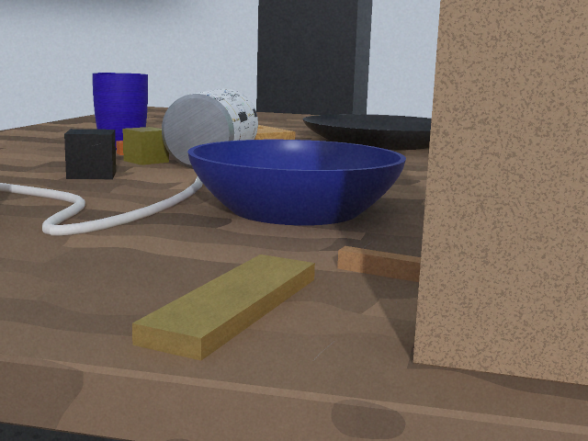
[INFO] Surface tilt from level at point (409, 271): 90 deg
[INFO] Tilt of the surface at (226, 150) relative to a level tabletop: 71 deg
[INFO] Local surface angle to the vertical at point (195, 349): 0 deg
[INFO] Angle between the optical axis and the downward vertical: 77 deg
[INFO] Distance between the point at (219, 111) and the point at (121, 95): 17 cm
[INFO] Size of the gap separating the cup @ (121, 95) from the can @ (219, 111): 6 cm
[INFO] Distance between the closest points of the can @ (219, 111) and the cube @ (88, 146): 5 cm
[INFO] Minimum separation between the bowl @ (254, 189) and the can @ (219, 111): 9 cm
